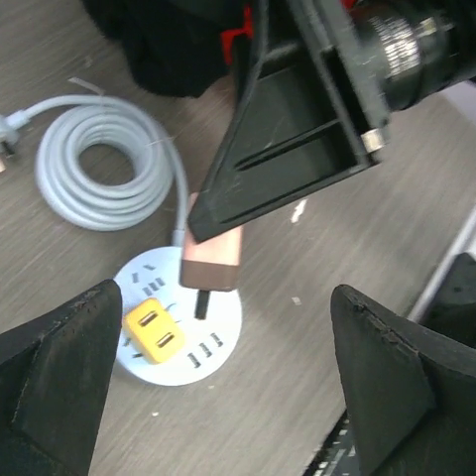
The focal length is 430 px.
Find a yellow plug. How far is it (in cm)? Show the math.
Location: (154, 331)
Endpoints: (136, 308), (172, 355)
Span in pixels = sqrt((172 - 136)^2 + (355 - 308)^2) = 59 px
True span: about 3.9 cm
Depth = focal length * true span / span in pixels = 430 * 3.9 / 59 = 28.4 cm
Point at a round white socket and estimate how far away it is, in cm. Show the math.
Location: (149, 275)
Endpoints: (177, 247), (179, 385)
Span in pixels = sqrt((179 - 177)^2 + (385 - 247)^2) = 138 px
True span: about 10.7 cm
Depth = focal length * true span / span in pixels = 430 * 10.7 / 138 = 33.3 cm
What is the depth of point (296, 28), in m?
0.18
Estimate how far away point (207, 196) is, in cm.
18.7
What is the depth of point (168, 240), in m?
0.38
